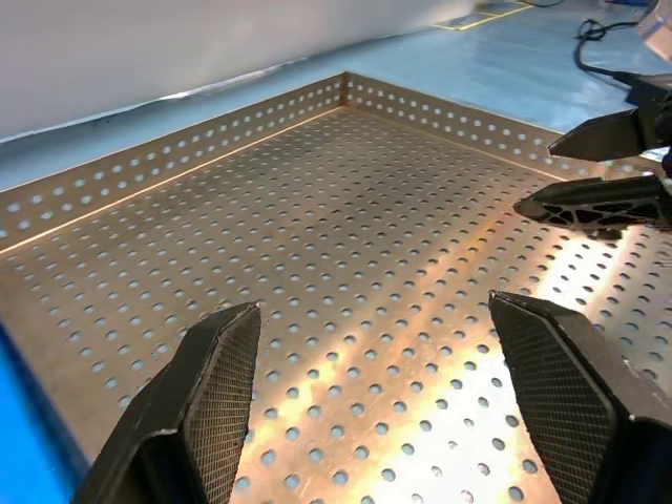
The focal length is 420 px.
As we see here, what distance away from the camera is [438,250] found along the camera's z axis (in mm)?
309

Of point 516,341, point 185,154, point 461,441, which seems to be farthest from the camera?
point 185,154

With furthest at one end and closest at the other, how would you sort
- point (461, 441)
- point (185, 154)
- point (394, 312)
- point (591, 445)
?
1. point (185, 154)
2. point (394, 312)
3. point (461, 441)
4. point (591, 445)

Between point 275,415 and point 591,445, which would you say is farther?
point 275,415

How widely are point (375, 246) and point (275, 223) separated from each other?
83mm

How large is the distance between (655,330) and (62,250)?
16.02 inches

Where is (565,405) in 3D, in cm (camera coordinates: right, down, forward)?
(4.0, 2.6, 7.2)

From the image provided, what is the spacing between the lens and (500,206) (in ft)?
1.16

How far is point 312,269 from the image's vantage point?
0.30m

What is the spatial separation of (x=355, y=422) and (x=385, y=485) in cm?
3.3

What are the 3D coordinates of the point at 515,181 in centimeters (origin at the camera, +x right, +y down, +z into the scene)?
(16.5, -7.1, 38.3)

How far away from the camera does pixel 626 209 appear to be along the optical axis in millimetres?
208

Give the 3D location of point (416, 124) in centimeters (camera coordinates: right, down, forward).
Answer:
(8.8, -14.9, 46.3)

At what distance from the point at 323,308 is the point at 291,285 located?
1.22 inches

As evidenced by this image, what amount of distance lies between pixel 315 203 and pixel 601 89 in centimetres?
45.1

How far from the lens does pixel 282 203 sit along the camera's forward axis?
0.35 m

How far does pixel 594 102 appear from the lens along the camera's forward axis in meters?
0.51

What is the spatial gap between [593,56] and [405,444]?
0.71m

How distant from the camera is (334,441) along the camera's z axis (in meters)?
0.20

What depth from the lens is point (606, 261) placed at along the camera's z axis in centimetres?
29.9

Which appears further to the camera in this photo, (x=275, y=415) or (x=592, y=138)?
(x=592, y=138)

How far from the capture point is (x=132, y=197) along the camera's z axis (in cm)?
36.0

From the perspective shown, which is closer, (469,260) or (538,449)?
(538,449)
